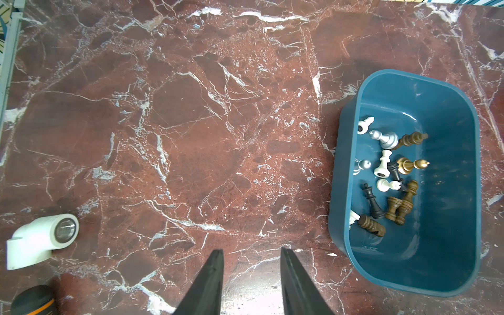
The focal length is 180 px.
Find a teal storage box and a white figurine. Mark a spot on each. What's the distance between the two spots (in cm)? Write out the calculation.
Teal storage box: pixel (424, 258), depth ≈ 24.5 cm
White figurine: pixel (384, 185), depth ≈ 26.6 cm
Difference in the image plane ≈ 10.1 cm
Depth difference = 26.6 - 24.5 = 2.1 cm
Distance = sqrt(difference in the image plane^2 + depth difference^2) = sqrt(10.1^2 + 2.1^2) = 10.3 cm
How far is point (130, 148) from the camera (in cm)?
25.7
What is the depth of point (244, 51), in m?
0.291
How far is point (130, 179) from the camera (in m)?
0.251
